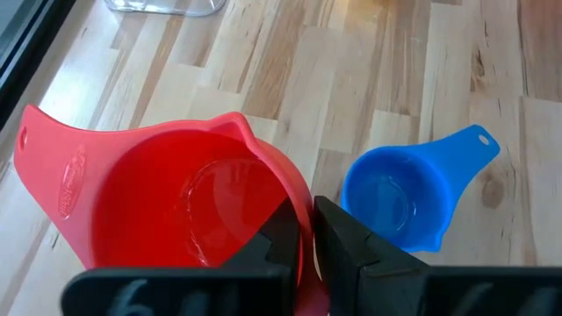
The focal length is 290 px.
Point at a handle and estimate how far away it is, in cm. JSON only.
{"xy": [459, 154], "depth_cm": 21.3}
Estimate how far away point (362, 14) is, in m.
0.311
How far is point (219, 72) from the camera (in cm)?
29.7
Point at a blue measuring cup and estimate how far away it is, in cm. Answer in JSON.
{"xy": [407, 181], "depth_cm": 23.5}
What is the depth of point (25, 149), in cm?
11.5
